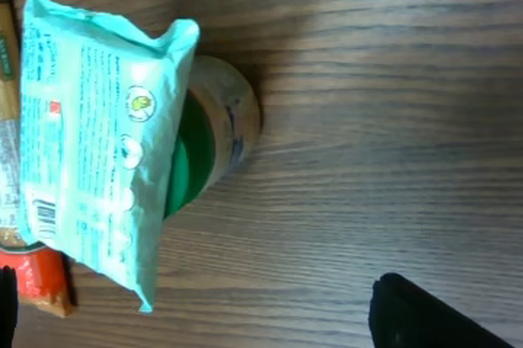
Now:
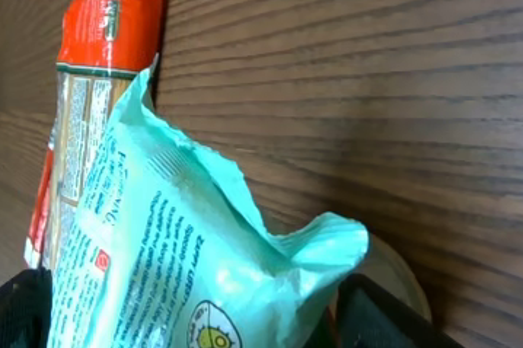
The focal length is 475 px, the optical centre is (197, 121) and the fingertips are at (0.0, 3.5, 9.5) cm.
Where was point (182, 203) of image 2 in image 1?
[100, 44]
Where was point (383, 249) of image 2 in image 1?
[219, 62]
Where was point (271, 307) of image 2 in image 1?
[164, 75]
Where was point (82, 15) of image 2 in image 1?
out of view
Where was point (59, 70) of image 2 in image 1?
out of view
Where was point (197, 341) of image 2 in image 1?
[132, 109]
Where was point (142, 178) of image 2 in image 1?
[68, 42]
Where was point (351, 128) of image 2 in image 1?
out of view
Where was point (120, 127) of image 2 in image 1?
[37, 20]
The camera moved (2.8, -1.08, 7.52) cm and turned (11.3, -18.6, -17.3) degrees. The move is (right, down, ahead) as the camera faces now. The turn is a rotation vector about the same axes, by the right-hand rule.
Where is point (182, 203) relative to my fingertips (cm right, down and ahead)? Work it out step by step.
Match in image 1: (100, 44)
Lens distortion: small
Without the rotation = (100, 44) rotated by (-11.3, 18.6, 17.3) degrees = (267, 136)
Disparity in x = 267 - 182 = 85 px
Pixels from centre = 267 - 197 = 70 px
Depth = (focal length * move right - pixels from centre * move ahead) / disparity = (475 * 2.8 - 70 * 7.52) / 85 = (1330 - 526.4) / 85 = 803.6 / 85 = 9.5 cm
Right of the camera = (x - centre x) * depth / focal length = (182 - 197) * 9.5 / 475 = -0.3 cm
Down from the camera = (y - centre y) * depth / focal length = (203 - 121) * 9.5 / 475 = 1.6 cm
From the fingertips = (right, down, depth) - fingertips = (-0.3, 1.6, 9.5) - (0.0, 3.5, 9.5) = (-0.3, -1.9, 0.0) cm
Between the fingers? maybe
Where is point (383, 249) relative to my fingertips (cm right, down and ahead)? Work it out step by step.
Match in image 1: (219, 62)
Lens distortion: small
Without the rotation = (219, 62) rotated by (-11.3, 18.6, 17.3) degrees = (383, 189)
Disparity in y = 189 - 249 = -60 px
Pixels from centre = 189 - 121 = 68 px
Depth = (focal length * move down - pixels from centre * move ahead) / disparity = (475 * (-1.08) - 68 * 7.52) / (-60) = (-513 - 511.36) / (-60) = -1024.36 / (-60) = 17.1 cm
Right of the camera = (x - centre x) * depth / focal length = (383 - 197) * 17.1 / 475 = 6.7 cm
Down from the camera = (y - centre y) * depth / focal length = (249 - 121) * 17.1 / 475 = 4.6 cm
From the fingertips = (right, down, depth) - fingertips = (6.7, 4.6, 17.1) - (0.0, 3.5, 9.5) = (6.7, 1.1, 7.6) cm
Between the fingers? no
